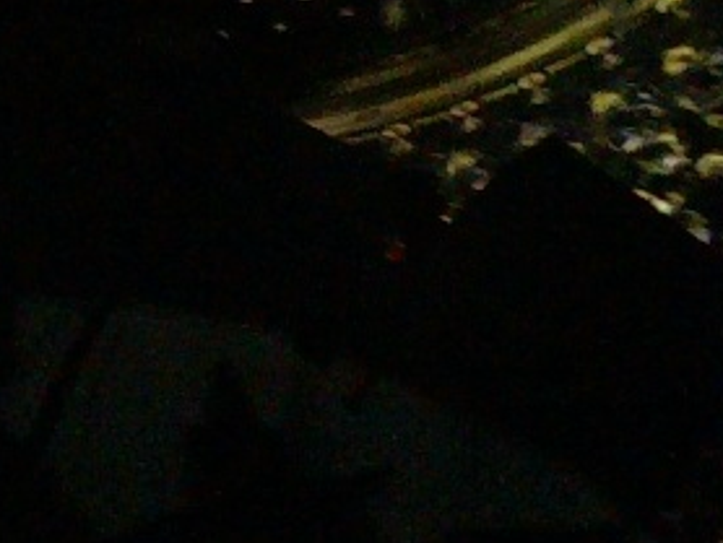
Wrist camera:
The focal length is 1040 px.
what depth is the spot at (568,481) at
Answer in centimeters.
26.9 centimeters.

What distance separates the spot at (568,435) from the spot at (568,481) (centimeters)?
1.9 centimeters.

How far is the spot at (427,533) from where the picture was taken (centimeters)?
25.8 centimeters.

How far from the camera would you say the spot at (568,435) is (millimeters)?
285 millimeters.

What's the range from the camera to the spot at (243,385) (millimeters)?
285 millimeters.

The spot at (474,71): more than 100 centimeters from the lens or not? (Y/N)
N.

